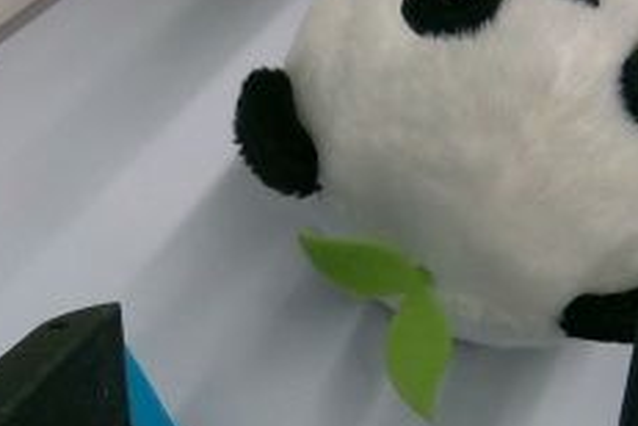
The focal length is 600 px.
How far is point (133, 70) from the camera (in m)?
0.255
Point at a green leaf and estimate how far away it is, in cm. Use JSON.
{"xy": [418, 344], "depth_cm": 15.2}
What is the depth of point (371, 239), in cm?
15.6
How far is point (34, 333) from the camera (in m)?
0.084
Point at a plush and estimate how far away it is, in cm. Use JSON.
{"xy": [520, 117], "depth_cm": 12.8}
